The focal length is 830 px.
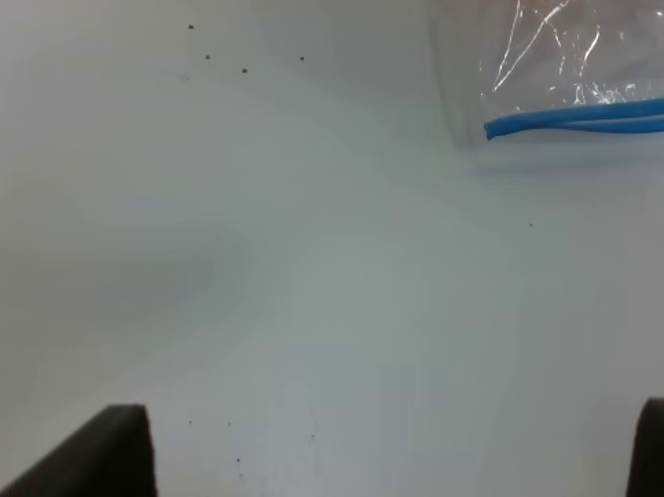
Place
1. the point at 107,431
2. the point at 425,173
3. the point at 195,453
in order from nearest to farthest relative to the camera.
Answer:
the point at 107,431
the point at 195,453
the point at 425,173

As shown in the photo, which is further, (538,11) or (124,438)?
(538,11)

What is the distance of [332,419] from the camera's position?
35.0 centimetres

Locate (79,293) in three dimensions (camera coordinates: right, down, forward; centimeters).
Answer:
(-11.7, 2.1, 39.4)

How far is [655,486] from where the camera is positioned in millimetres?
112

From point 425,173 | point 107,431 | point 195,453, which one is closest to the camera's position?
point 107,431

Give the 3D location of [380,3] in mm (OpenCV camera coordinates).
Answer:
(28, -144, 493)

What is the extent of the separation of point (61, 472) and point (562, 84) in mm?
411

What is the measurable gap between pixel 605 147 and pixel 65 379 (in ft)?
0.961

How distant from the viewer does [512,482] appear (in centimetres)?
32.9

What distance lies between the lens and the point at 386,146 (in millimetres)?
443

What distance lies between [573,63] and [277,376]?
0.249 meters

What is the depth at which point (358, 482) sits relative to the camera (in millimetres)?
332

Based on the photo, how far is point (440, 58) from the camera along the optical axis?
47.4cm

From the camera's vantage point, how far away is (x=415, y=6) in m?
0.491

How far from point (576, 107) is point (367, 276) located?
15.6cm

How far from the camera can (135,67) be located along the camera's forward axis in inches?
18.45

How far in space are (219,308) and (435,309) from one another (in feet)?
0.326

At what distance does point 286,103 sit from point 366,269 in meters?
0.116

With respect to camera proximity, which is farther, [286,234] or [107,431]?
[286,234]

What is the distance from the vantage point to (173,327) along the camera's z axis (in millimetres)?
381

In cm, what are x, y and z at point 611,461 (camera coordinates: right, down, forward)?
(11.2, 8.6, 33.2)

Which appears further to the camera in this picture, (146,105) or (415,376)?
(146,105)
